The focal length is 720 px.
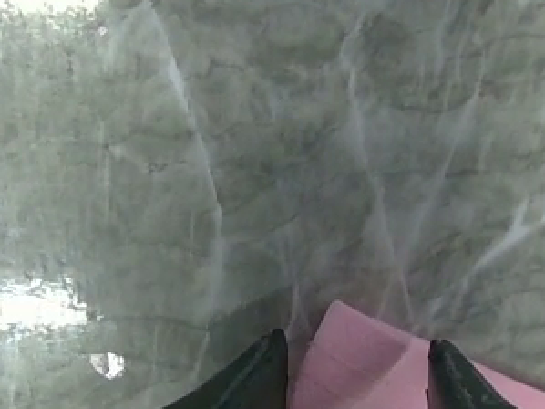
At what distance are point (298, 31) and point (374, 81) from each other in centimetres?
1.8

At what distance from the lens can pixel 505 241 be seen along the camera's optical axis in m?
0.160

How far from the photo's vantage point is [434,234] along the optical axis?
158 mm

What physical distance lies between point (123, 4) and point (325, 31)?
1.49 inches

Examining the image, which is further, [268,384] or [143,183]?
[143,183]

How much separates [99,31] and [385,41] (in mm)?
54

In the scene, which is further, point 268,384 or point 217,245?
point 217,245

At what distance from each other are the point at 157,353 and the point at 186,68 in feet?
0.199

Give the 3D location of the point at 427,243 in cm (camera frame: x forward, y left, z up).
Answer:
(15.8, -3.5, -0.9)

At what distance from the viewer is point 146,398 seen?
16.1 centimetres

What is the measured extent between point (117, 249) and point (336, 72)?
0.057 m

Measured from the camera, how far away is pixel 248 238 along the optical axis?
0.504 feet

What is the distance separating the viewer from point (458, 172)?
15.5cm

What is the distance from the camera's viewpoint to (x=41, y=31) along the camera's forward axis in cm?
13.9

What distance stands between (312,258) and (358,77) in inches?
1.56

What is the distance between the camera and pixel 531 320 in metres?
0.166

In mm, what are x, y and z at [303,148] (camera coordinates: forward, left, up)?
(150, -7, 11)

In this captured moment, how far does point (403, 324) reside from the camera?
16.3 centimetres

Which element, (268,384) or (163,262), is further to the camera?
(163,262)

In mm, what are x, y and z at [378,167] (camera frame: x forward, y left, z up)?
(152, -23, 8)

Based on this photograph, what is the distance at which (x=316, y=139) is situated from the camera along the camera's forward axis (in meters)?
0.150
